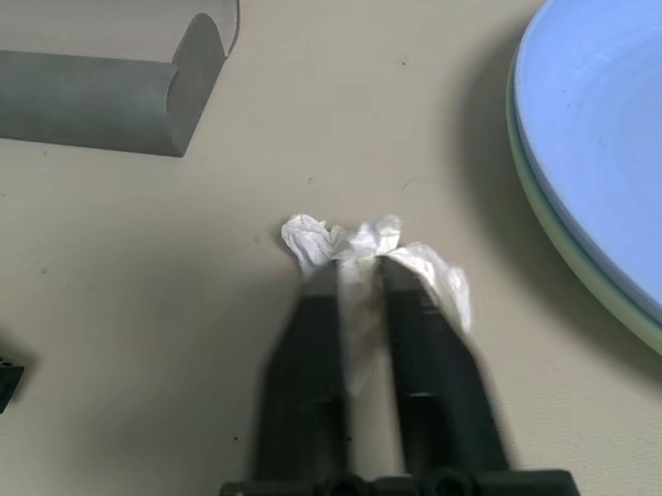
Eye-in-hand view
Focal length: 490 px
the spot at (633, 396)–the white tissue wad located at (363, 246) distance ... 0.081 meters
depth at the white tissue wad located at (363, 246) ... 0.135 meters
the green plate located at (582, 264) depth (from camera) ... 0.129 meters
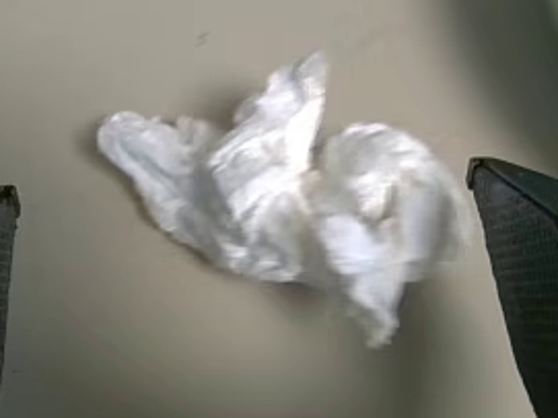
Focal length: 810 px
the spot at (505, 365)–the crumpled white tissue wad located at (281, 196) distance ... 0.045 meters
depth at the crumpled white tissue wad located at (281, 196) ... 0.136 meters
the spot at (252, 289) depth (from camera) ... 0.140 meters
